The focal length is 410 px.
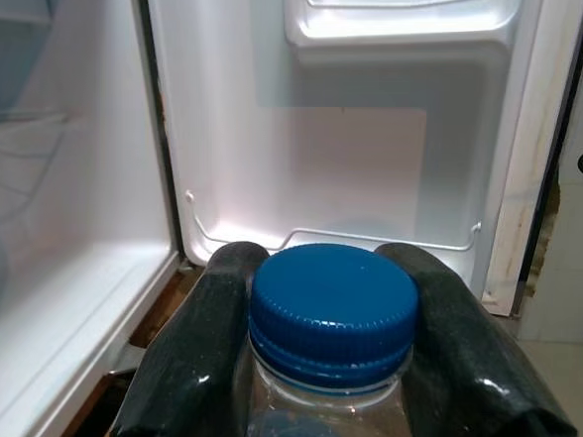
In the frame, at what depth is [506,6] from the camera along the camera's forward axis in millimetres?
337

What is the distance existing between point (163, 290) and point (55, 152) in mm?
208

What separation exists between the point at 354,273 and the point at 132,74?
442 mm

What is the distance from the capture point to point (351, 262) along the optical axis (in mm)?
77

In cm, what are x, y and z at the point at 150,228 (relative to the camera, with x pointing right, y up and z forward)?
(-17.8, -1.2, 50.6)

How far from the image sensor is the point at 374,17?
390 millimetres

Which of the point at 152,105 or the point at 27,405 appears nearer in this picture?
the point at 27,405

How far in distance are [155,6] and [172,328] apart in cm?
43.5

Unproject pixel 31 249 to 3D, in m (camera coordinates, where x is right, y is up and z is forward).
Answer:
(-0.321, -0.038, 0.492)

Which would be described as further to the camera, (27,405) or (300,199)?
(300,199)

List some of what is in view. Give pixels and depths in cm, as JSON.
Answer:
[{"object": "blue cap", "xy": [333, 312], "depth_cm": 6.3}]

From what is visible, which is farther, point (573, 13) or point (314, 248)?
point (573, 13)

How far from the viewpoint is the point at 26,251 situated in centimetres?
48.7

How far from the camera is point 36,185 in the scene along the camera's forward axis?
19.05 inches

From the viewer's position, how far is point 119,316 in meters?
0.423

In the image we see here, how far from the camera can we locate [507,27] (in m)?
0.338

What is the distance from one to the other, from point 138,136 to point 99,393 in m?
0.272

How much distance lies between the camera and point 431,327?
6.5 cm
